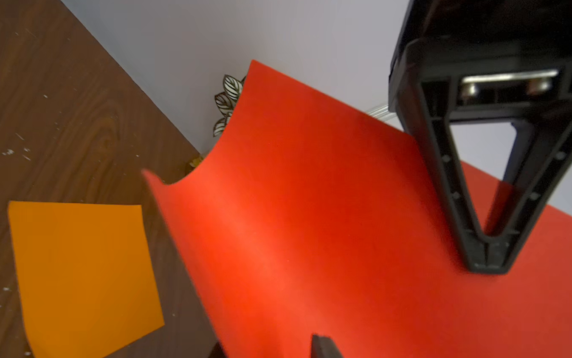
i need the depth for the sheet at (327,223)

Roughly 5.7 in.

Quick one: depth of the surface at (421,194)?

About 5.1 in.

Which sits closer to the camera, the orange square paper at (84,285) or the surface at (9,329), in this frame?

The surface at (9,329) is closer.

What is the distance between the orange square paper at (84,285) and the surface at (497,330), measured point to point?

17.5 in or so.

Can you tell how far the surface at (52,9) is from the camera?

I'd say 19.9 in.

